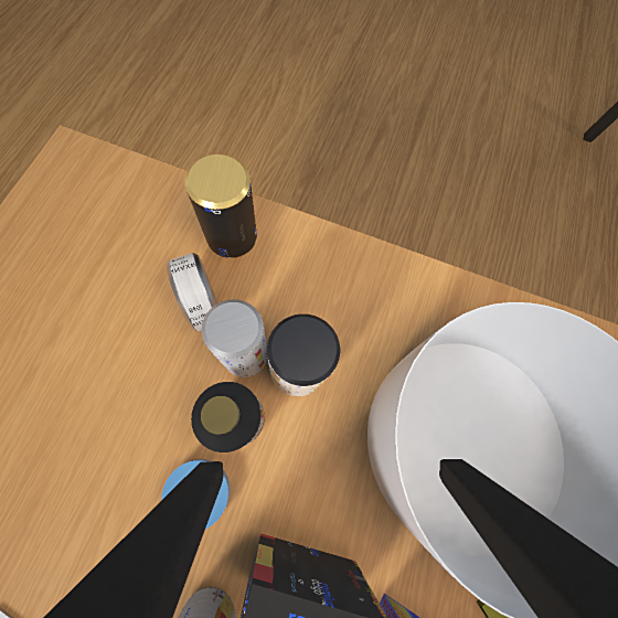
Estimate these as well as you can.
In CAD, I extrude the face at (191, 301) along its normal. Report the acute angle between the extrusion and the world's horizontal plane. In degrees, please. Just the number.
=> 56
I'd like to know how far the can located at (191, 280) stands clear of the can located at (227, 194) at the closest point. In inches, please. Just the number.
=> 1.0
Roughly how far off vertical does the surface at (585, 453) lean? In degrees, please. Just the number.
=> 5
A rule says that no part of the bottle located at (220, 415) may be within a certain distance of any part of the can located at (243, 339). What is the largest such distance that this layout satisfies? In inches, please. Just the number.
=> 0.6
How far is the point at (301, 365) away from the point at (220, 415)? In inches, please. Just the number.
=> 3.1
